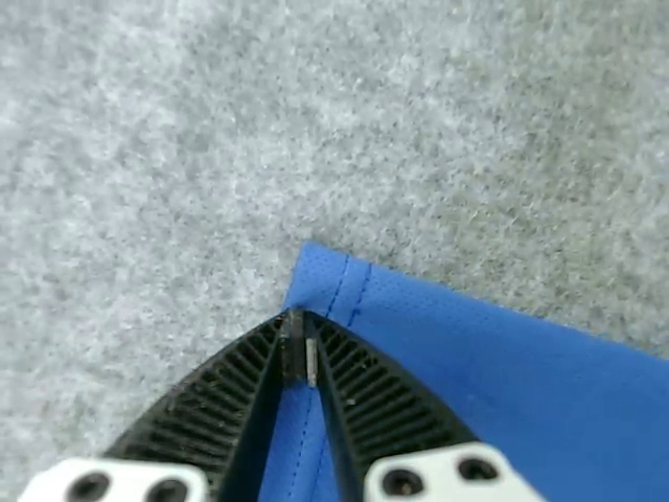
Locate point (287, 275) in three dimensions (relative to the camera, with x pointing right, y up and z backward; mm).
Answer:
(-10, -9, -142)

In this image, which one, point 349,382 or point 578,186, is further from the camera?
point 578,186

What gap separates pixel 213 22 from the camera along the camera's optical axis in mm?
135

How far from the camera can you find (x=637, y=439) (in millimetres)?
144

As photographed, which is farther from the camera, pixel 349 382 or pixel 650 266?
pixel 650 266

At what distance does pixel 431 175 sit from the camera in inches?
5.43

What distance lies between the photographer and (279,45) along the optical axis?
0.442 feet

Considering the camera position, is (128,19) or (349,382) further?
(128,19)

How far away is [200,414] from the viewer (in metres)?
0.090

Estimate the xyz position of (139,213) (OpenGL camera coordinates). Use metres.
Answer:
(-0.053, 0.009, -0.139)

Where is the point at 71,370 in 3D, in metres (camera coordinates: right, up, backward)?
(-0.076, -0.038, -0.145)

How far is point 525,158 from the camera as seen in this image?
13.7 centimetres

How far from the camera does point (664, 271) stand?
142 mm

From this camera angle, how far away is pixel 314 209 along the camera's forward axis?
140mm

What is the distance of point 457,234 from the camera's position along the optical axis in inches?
5.51

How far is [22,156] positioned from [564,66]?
6.15 inches

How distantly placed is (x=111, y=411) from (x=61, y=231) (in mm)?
57

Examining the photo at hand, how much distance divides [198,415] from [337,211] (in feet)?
0.233

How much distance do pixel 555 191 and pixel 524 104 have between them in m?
0.027

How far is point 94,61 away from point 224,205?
0.054 meters

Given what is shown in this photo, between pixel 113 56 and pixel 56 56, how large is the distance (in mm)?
16
